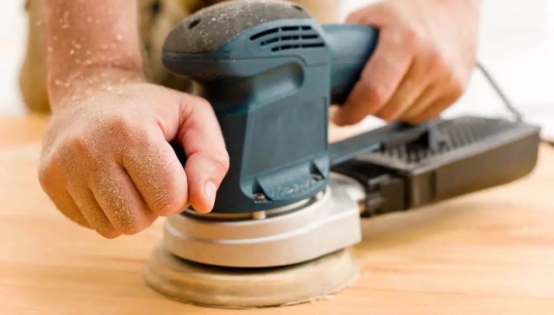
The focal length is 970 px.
The sander handle lies at roughly 24.6 inches from the camera.
The longest side of the sanding disc is approximately 4.8 inches.
Going straight from the sander handle @ <348, 56> to the sanding disc @ <249, 281> covers 6.4 inches.
Seen from the camera, the sanding disc lies at a depth of 22.1 inches.
